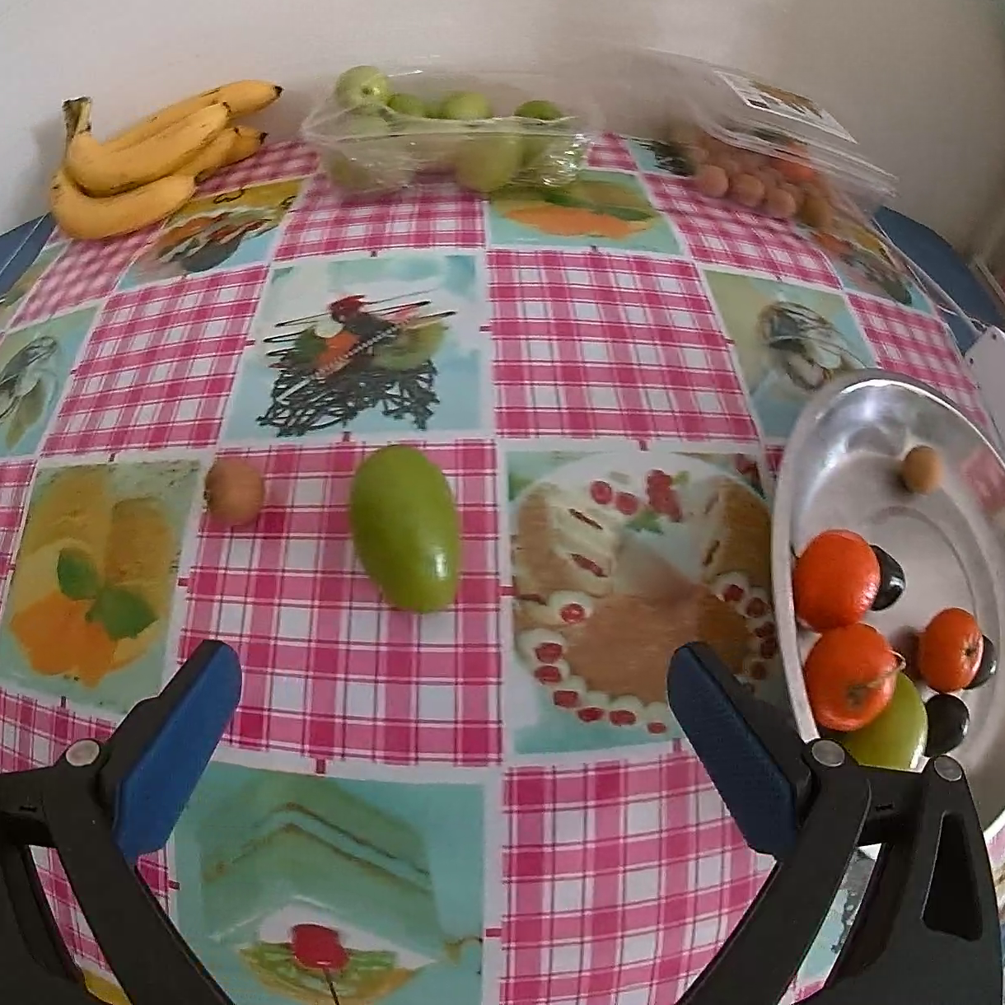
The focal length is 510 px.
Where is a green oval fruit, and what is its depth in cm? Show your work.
Pixel: (404, 527)
Edges: (404, 446), (404, 610)
Apparent size = 610 - 446 = 164 px
Physical size ≈ 5.2 cm
Depth = focal length · physical size / apparent size = 510 · 5.2 / 164 = 16.2 cm
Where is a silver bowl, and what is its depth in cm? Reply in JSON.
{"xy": [864, 420], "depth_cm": 18.0}
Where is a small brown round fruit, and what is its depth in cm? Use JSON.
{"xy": [234, 491], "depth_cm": 17.0}
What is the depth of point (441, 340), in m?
0.223
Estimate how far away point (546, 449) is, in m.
0.196
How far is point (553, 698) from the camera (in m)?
0.156
